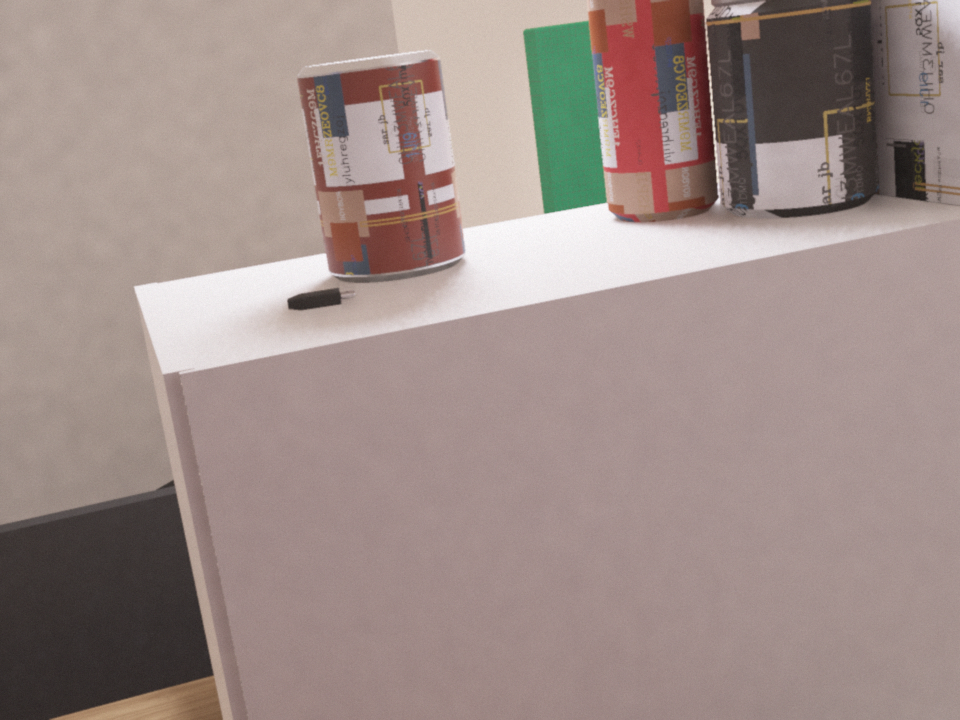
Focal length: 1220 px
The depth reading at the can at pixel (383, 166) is 600 millimetres.
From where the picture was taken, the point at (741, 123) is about 643 millimetres away.
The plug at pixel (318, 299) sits 574 millimetres from the camera.
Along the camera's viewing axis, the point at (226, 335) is 543 millimetres out.
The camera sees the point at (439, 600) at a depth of 541 millimetres.
